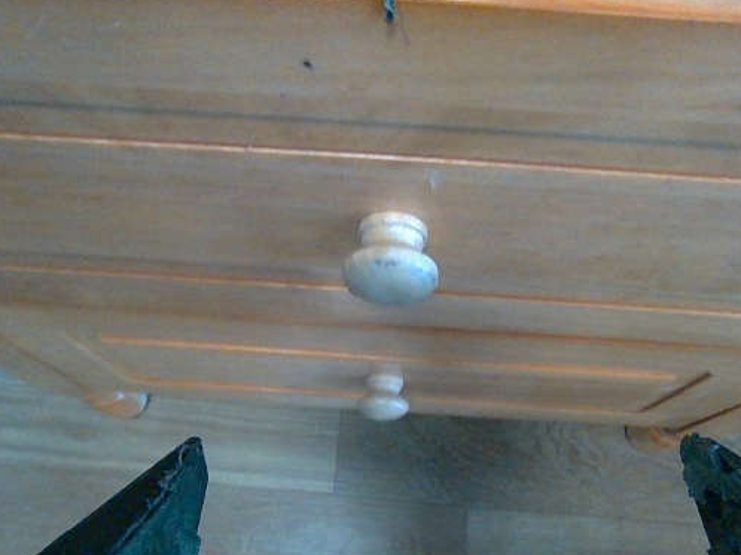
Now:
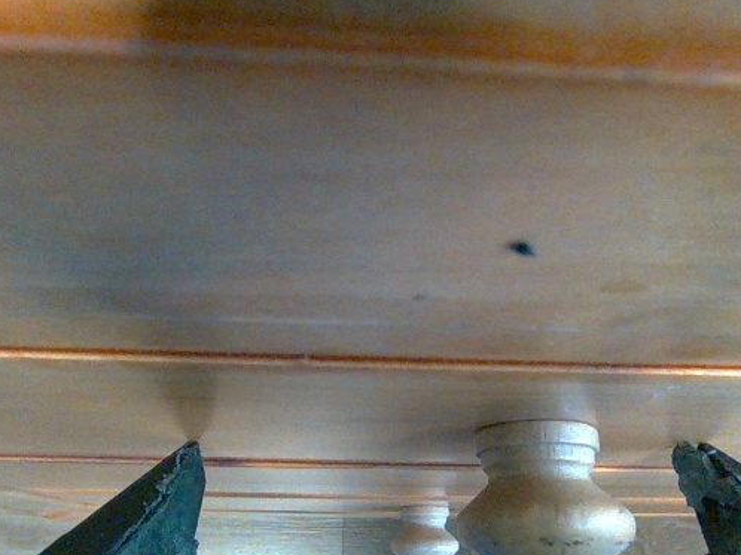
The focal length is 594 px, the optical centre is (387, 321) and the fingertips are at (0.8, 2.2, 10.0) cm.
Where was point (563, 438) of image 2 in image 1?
[398, 221]
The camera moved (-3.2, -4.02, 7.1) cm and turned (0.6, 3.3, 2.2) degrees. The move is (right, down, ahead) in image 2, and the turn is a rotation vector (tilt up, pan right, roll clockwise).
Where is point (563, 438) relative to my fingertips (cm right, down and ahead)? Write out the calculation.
Match in image 1: (398, 221)
Lens distortion: small
Corrected for the turn = (398, 221) rotated by (-0.6, -3.3, -2.2) degrees = (360, 228)
Shift in y = 228 - 438 = -210 px
Pixels from centre = 228 - 321 = -93 px
Depth = (focal length * move down - pixels from centre * move ahead) / shift = (594 * (-4.02) - (-93) * 7.1) / (-210) = (-2387.88 - (-660.3)) / (-210) = -1727.58 / (-210) = 8.2 cm
Right of the camera = (x - centre x) * depth / focal length = (563 - 387) * 8.2 / 594 = 2.4 cm
Down from the camera = (y - centre y) * depth / focal length = (438 - 321) * 8.2 / 594 = 1.6 cm
Offset = (right, down, depth) - fingertips = (2.4, 1.6, 8.2) - (0.8, 2.2, 10.0) = (1.6, -0.6, -1.8) cm
Between the fingers? maybe
